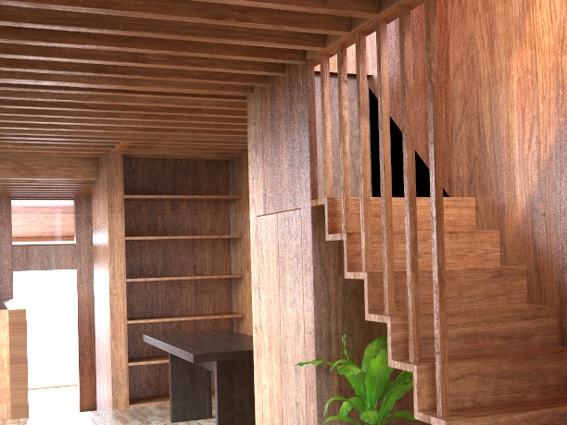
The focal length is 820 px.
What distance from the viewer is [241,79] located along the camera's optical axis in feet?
15.2

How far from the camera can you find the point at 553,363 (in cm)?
331

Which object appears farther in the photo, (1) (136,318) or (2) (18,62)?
(1) (136,318)

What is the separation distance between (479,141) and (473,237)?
21.1 inches

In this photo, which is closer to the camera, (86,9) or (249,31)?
(86,9)

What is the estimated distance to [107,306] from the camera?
7566 mm

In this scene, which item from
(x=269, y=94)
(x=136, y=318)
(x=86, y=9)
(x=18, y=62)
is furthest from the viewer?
(x=136, y=318)

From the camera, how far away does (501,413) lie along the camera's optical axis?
118 inches

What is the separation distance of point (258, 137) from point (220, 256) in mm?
3537

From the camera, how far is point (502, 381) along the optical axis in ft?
10.6

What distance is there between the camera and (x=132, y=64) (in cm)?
417

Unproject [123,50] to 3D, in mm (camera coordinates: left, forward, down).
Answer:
(738, 3895, -750)

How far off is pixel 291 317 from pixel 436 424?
151 cm

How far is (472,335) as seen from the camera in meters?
3.41

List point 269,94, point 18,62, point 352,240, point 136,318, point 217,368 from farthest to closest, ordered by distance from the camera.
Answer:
point 136,318
point 217,368
point 269,94
point 18,62
point 352,240

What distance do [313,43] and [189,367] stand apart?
363 cm

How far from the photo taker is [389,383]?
377 cm

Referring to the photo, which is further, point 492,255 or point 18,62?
point 18,62

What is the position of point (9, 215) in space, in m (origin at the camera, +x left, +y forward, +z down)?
(3.11, 9.59, 0.04)

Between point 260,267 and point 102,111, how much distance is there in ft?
5.11

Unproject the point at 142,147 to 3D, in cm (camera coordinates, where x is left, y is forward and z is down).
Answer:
(123, 729, -56)

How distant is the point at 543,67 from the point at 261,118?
5.61ft

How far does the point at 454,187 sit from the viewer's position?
4.36 m
